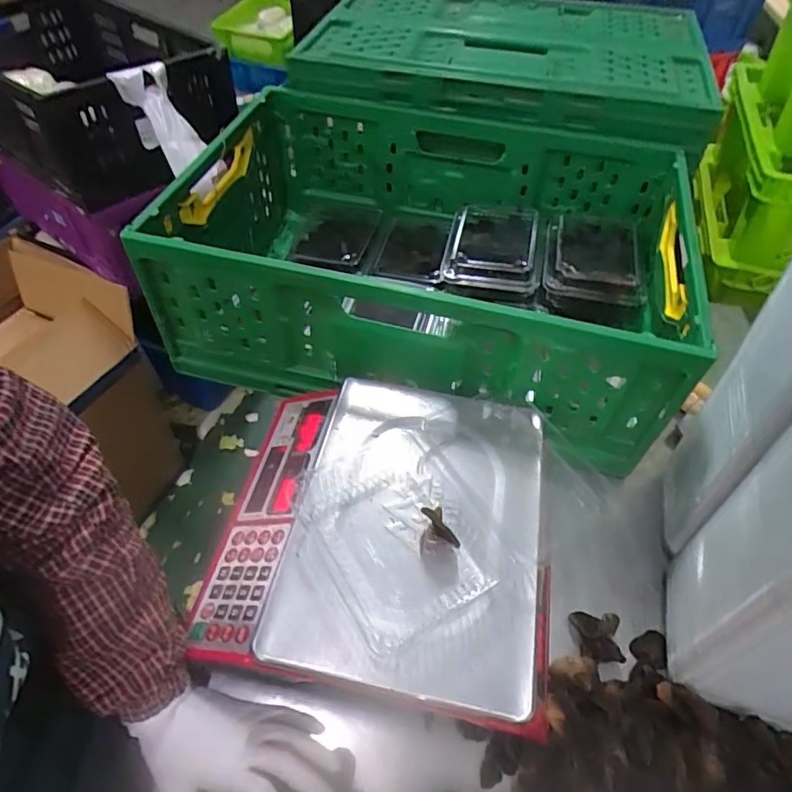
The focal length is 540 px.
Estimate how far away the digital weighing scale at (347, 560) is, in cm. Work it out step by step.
Edges: (192, 608), (549, 608)
Real size ≈ 34.5 cm
Size in the image = 549 − 192 = 357 px
Distance from the camera = focal length × real size ÷ size in the image = 540 × 34.5 ÷ 357 = 52.2 cm
